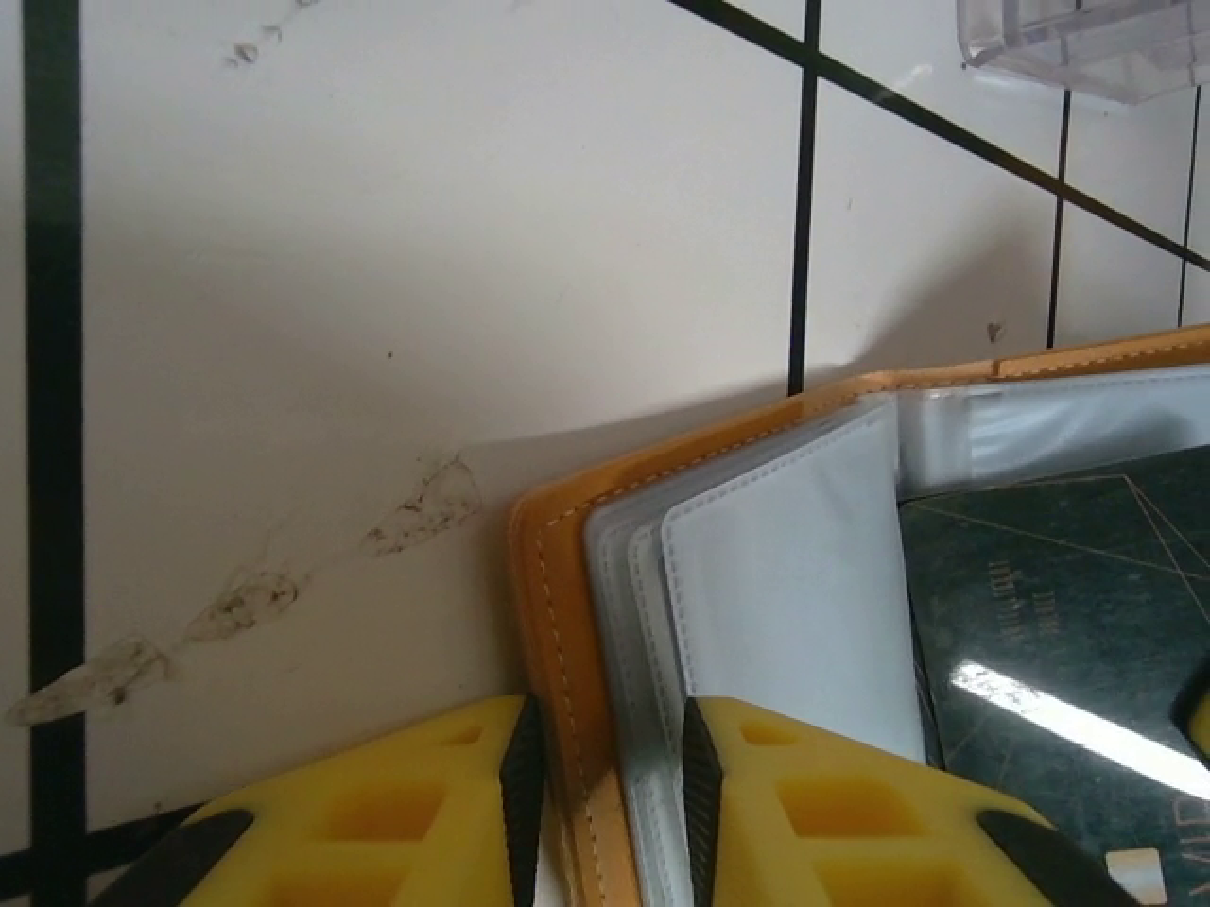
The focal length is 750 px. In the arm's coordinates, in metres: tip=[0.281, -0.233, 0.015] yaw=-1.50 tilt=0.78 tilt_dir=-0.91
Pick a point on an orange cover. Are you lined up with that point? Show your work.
Orange cover: pixel (558, 586)
Spot straight below the gripper: (612, 730)
Error right in the picture ≈ -0.009 m
Error up in the picture ≈ 0.020 m
Picture right, in the arm's axes = (cos(yaw), sin(yaw)) = (cos(-1.50), sin(-1.50)) = (0.071, -0.997)
Picture up, in the arm's axes = (-sin(yaw), cos(yaw)) = (0.997, 0.071)
Move = error right × picture right + error up × picture up = -0.009 × (0.071, -0.997) + 0.020 × (0.997, 0.071) = (0.019, 0.010) m
Goal = tip + move = (0.281, -0.233) + (0.019, 0.010) = (0.300, -0.223) m
Distance to move = √(0.019² + 0.010²) = 0.021 m
Lined up (within 0.02 m)? 0.021 ≥ 0.02, so no
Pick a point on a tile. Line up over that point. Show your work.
Tile: pixel (246, 607)
Spot straight below the gripper: (612, 730)
Error right in the picture ≈ -0.041 m
Error up in the picture ≈ 0.021 m
Picture right, in the arm's axes = (cos(yaw), sin(yaw)) = (cos(-1.50), sin(-1.50)) = (0.071, -0.997)
Picture up, in the arm's axes = (-sin(yaw), cos(yaw)) = (0.997, 0.071)
Move = error right × picture right + error up × picture up = -0.041 × (0.071, -0.997) + 0.021 × (0.997, 0.071) = (0.018, 0.042) m
Goal = tip + move = (0.281, -0.233) + (0.018, 0.042) = (0.299, -0.191) m
Distance to move = √(0.018² + 0.042²) = 0.046 m
Lined up before the move (within 0.02 m)? 0.046 ≥ 0.02, so no
